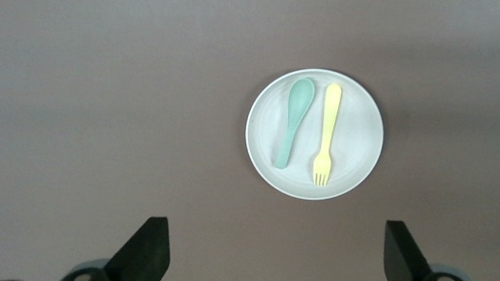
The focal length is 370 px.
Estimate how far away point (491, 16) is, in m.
0.52
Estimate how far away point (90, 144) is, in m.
0.57
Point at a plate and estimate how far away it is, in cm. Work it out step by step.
Position in the image: (354, 126)
Edges: (245, 134), (383, 134)
Span in pixels = 383 − 245 = 138 px
Actual span ≈ 20.3 cm
Distance = focal length × actual span ÷ span in pixels = 370 × 20.3 ÷ 138 = 54.4 cm
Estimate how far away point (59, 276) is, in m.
0.62
